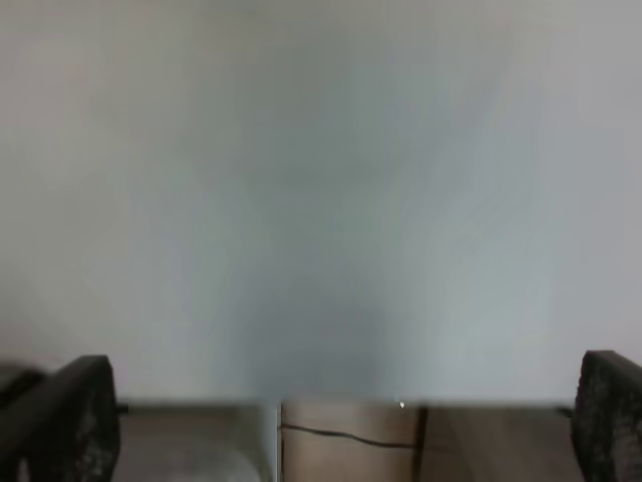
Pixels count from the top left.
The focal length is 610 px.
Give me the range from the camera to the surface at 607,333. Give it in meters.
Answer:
~0.331m
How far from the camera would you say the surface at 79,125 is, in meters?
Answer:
~0.314m
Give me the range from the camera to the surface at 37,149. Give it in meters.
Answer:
~0.316m
